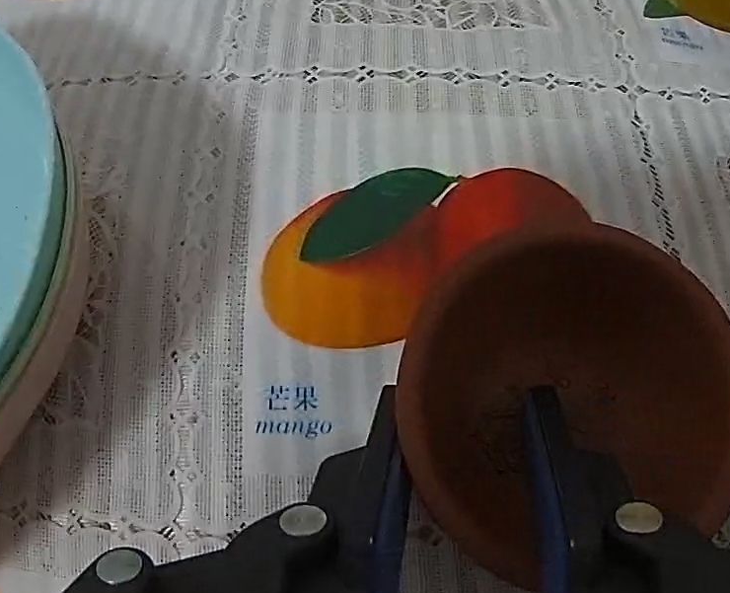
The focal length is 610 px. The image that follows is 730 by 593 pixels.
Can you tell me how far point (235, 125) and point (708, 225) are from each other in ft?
0.440

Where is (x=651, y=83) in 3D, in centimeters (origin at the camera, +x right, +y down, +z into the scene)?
(8.9, -6.7, 16.8)

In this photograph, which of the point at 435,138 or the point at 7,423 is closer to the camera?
the point at 7,423

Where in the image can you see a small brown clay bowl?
(574, 395)

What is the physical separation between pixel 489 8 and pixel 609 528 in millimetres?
162

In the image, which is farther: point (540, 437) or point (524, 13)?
point (524, 13)

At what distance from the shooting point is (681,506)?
0.325ft

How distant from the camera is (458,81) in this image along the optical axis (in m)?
0.165

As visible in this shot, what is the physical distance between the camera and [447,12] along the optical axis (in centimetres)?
17.5

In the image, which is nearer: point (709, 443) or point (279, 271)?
point (709, 443)

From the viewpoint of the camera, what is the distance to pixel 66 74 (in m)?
0.165

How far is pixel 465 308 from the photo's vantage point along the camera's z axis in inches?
4.38

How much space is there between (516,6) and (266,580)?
179 mm

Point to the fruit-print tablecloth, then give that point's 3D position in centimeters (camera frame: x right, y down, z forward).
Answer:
[427, 39], at (1.7, -7.7, 17.1)

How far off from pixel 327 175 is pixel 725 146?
0.122 meters

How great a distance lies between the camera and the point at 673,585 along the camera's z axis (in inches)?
2.40

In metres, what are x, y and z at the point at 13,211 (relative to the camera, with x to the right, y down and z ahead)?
(-0.067, -0.014, 0.101)

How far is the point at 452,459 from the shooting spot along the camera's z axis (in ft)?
0.355

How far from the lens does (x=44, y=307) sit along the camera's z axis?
10.2 cm
